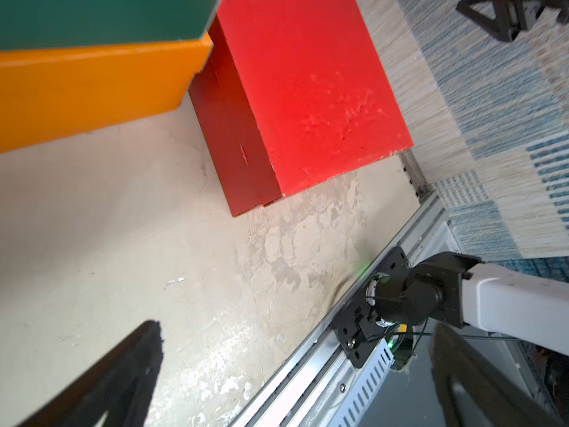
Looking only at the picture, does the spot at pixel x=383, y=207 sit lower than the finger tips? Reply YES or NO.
NO

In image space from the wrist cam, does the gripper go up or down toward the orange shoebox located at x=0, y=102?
up

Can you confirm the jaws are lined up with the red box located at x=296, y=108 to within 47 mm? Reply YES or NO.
YES

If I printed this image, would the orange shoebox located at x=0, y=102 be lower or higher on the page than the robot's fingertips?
higher

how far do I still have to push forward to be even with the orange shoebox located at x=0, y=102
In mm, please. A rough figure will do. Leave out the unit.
123

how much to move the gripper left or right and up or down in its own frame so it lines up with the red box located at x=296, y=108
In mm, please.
left 2 / up 24

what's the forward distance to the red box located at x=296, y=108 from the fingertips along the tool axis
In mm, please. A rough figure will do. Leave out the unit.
221

